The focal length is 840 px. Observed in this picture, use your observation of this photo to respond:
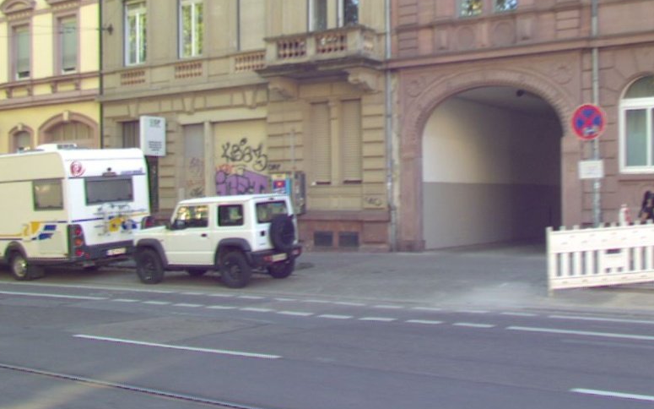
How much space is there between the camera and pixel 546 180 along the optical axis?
27883mm

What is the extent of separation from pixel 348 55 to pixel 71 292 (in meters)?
8.21

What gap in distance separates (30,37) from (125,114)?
559 centimetres

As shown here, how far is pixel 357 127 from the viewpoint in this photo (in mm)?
21334

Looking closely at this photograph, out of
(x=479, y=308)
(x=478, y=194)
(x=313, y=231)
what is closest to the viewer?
(x=479, y=308)

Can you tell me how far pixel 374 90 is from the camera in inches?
806

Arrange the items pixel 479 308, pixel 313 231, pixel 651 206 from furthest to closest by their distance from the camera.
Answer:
pixel 313 231, pixel 651 206, pixel 479 308

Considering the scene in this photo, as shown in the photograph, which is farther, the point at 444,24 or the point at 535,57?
the point at 444,24

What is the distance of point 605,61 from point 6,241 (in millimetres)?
13622

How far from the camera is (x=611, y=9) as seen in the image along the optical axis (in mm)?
17484

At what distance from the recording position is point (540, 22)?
1833 centimetres

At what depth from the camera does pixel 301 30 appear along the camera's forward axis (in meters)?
21.9

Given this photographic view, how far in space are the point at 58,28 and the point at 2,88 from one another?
329 cm

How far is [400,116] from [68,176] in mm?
7819

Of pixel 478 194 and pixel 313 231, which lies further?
pixel 478 194

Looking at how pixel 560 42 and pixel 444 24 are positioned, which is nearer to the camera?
pixel 560 42

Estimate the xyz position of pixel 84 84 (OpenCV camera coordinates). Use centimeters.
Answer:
(-779, -373, 2713)

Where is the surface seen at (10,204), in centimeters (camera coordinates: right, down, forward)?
(-700, -2, 1877)

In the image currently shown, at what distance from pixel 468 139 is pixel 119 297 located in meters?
11.2

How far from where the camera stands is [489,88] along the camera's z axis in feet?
62.7

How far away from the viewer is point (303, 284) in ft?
54.6

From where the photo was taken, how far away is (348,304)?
46.7 ft

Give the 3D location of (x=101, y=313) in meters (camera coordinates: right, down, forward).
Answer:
(-3.37, 1.58, 12.69)
